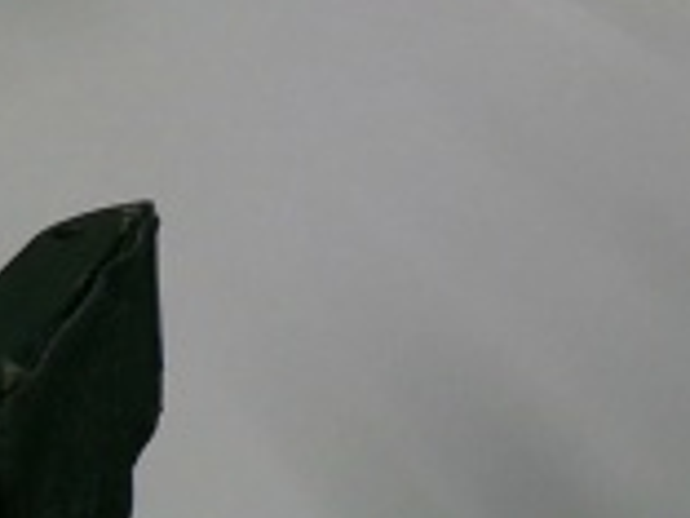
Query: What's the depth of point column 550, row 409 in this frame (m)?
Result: 0.194 meters
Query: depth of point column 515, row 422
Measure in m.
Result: 0.195 meters
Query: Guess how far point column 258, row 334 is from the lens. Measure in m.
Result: 0.224 meters
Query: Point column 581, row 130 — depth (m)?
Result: 0.232 meters
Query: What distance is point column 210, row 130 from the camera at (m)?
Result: 0.267 meters
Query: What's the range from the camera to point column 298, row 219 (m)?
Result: 0.240 meters
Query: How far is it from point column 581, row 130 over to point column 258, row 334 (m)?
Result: 0.092 meters
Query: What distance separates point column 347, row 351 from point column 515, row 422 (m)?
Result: 0.041 meters
